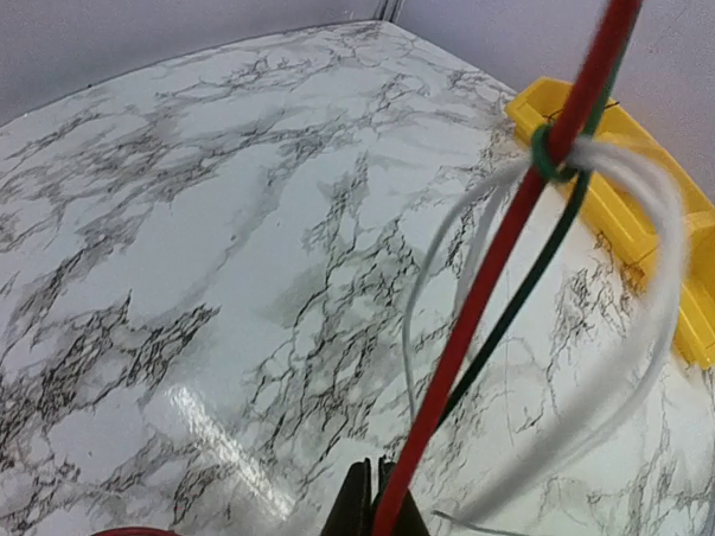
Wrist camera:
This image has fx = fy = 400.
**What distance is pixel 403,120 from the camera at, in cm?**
40.2 centimeters

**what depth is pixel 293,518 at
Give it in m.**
0.164 meters

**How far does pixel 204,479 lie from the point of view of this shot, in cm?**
16.6 centimeters

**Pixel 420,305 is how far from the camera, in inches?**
10.2 inches

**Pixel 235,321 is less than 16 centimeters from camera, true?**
No

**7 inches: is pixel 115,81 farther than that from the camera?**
Yes

